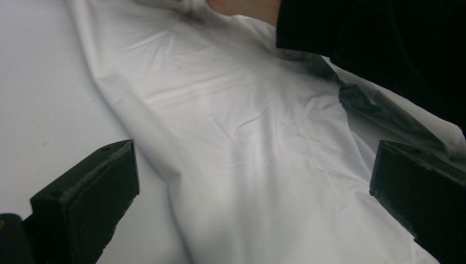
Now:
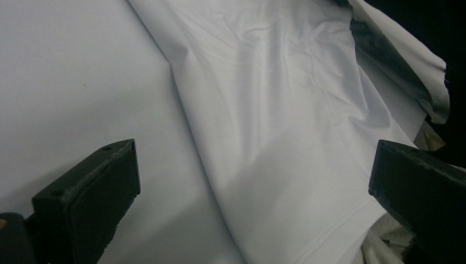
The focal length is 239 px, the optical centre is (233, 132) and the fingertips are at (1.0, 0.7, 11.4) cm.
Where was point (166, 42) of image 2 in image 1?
[161, 165]
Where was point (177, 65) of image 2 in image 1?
[173, 189]
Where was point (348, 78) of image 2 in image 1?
[348, 152]
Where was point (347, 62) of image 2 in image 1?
[343, 137]
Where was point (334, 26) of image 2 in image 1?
[324, 101]
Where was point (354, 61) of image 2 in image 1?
[349, 136]
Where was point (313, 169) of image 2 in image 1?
out of view
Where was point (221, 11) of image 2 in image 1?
[212, 113]
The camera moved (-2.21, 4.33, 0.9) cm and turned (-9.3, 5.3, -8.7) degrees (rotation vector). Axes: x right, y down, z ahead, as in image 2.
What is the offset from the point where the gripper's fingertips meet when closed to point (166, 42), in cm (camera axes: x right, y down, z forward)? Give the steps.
Match in image 1: (161, 165)
Lens distortion: small
Corrected for the turn = (161, 165) rotated by (9.3, -5.3, 8.7) degrees = (135, 113)
Shift in y = 113 − 42 = 71 px
Pixels from centre = 113 − 132 = -19 px
Depth = (focal length × move down − pixels from centre × move ahead) ÷ shift = (239 × 4.33 − (-19) × 0.9) ÷ 71 = (1034.87 − (-17.1)) ÷ 71 = 1051.97 ÷ 71 = 14.8 cm
Right of the camera = (x − centre x) × depth ÷ focal length = (166 − 233) × 14.8 ÷ 239 = -4.1 cm
Down from the camera = (y − centre y) × depth ÷ focal length = (42 − 132) × 14.8 ÷ 239 = -5.6 cm
Offset = (right, down, depth) − fingertips = (-4.1, -5.6, 14.8) − (1.0, 0.7, 11.4) = (-5.1, -6.3, 3.4) cm
Would closing now pinch that exact spot? no
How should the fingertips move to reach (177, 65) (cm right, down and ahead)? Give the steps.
Match in image 1: (173, 189)
Lens distortion: small
Corrected for the turn = (173, 189) rotated by (9.3, -5.3, 8.7) degrees = (145, 139)
Shift in y = 139 − 65 = 74 px
Pixels from centre = 139 − 132 = 7 px
Depth = (focal length × move down − pixels from centre × move ahead) ÷ shift = (239 × 4.33 − 7 × 0.9) ÷ 74 = (1034.87 − 6.3) ÷ 74 = 1028.57 ÷ 74 = 13.9 cm
Right of the camera = (x − centre x) × depth ÷ focal length = (177 − 233) × 13.9 ÷ 239 = -3.3 cm
Down from the camera = (y − centre y) × depth ÷ focal length = (65 − 132) × 13.9 ÷ 239 = -3.9 cm
Offset = (right, down, depth) − fingertips = (-3.3, -3.9, 13.9) − (1.0, 0.7, 11.4) = (-4.3, -4.6, 2.5) cm
Would closing now pinch that exact spot? no
